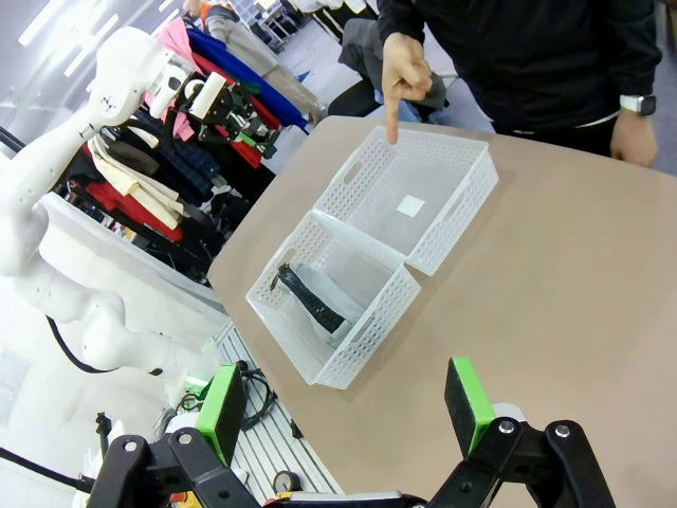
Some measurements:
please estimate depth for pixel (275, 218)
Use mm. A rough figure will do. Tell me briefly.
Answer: About 976 mm.
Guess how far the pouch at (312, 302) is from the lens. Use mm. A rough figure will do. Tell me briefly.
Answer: 562 mm or so.
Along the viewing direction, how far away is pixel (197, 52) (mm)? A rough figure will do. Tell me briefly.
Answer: Looks like 1658 mm.
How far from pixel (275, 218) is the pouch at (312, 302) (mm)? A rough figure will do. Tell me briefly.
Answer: Approximately 465 mm.
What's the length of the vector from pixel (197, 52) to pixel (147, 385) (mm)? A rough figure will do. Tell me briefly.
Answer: ~1826 mm
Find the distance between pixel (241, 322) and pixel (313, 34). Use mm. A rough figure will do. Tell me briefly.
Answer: Somewhere around 5396 mm.
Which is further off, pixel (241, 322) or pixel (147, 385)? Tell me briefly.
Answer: Probably pixel (147, 385).
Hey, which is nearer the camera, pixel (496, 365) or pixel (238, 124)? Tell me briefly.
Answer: Pixel (496, 365) is nearer.
